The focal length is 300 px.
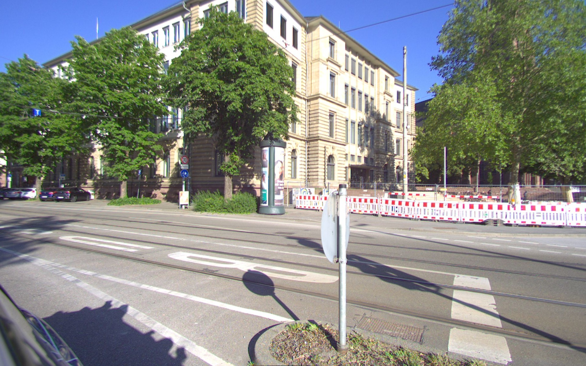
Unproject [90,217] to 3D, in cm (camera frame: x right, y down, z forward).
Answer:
(-1058, 184, 1626)

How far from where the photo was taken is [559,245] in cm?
886

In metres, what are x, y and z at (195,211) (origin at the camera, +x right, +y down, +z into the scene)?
(-6.07, 1.88, 19.94)

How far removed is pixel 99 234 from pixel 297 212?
41.9 feet

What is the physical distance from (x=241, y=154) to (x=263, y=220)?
257 inches

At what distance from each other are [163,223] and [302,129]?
22.2m

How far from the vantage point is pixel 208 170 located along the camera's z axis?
1109 inches

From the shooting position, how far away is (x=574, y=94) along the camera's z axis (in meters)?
20.6

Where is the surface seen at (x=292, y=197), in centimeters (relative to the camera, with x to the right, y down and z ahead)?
(34, 130, 2675)

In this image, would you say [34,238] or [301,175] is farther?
[301,175]

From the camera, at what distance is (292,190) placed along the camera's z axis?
26.8 meters

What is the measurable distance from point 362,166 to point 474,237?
89.1ft

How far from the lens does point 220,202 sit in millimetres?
20025

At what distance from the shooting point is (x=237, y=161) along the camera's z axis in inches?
759

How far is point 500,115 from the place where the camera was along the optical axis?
24.7 meters

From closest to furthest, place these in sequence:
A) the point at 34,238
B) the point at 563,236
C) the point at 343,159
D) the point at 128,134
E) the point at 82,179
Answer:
the point at 34,238 < the point at 563,236 < the point at 128,134 < the point at 343,159 < the point at 82,179

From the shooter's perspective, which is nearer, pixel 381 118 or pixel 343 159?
pixel 343 159

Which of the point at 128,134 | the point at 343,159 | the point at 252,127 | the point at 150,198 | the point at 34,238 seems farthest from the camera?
the point at 343,159

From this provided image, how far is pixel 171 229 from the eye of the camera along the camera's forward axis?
11216mm

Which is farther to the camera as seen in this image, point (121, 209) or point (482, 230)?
point (121, 209)

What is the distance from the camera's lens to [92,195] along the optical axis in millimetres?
38017

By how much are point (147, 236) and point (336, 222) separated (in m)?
8.85

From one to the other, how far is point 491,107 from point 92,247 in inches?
1100
